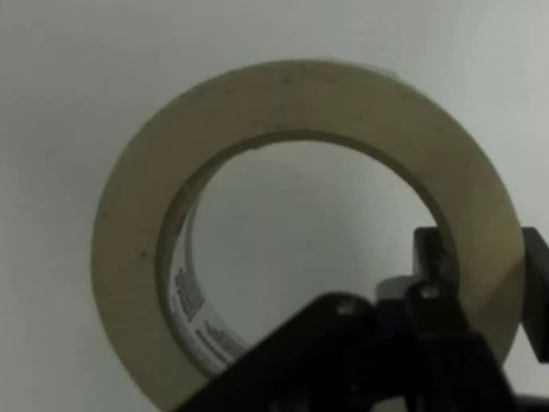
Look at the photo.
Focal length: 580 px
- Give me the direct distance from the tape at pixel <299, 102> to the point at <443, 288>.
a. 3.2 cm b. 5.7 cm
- b
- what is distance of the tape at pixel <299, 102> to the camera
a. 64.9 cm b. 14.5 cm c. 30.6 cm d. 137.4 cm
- b
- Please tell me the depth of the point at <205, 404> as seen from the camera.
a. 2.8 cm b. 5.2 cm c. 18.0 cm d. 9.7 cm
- d
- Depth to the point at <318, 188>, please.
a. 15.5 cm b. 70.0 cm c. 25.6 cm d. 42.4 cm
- c
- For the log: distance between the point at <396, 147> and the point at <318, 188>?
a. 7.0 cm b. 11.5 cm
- b
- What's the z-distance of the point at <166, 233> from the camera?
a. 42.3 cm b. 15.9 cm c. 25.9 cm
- b
